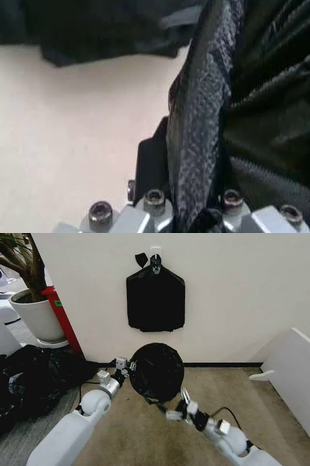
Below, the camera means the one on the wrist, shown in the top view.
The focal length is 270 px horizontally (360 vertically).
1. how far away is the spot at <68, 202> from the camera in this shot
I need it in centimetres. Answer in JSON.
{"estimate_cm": 46.8}
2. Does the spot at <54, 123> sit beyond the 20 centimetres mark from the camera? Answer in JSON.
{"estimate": true}
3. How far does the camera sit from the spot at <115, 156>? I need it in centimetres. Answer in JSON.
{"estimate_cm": 49.0}
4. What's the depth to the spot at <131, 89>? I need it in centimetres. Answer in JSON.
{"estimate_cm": 47.0}
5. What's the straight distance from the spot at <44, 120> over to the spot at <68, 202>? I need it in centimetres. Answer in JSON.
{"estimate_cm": 12.6}
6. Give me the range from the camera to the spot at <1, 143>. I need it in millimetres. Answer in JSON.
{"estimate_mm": 388}
